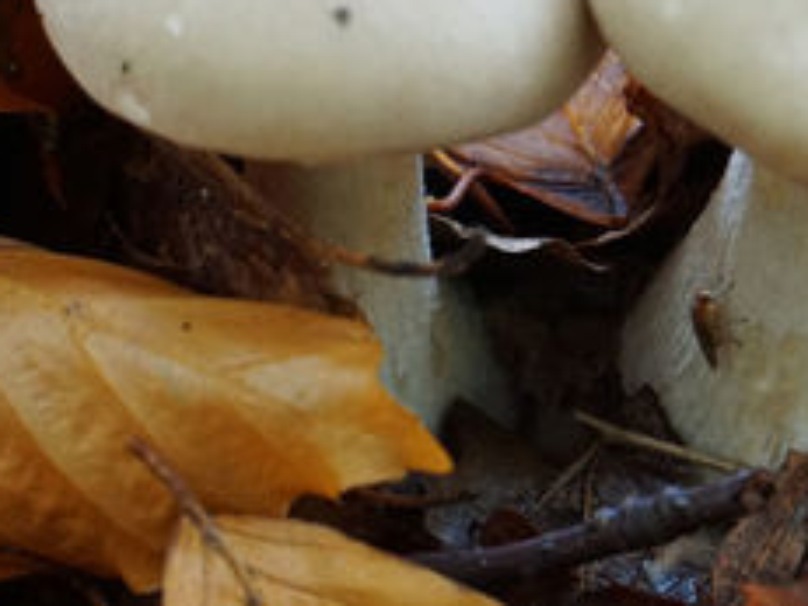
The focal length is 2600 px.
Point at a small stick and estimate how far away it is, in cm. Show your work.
Location: (603, 534)
Edges: (414, 562), (764, 485)
Apparent size = √((764 − 414)² + (562 − 485)²) = 358 px
Physical size ≈ 3.5 cm
Distance from the camera = focal length × physical size / apparent size = 2600 × 3.5 / 358 = 25.4 cm
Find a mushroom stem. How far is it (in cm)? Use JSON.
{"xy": [792, 320], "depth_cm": 26.4}
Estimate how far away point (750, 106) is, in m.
0.218
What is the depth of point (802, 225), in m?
0.259
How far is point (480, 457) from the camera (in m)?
0.274
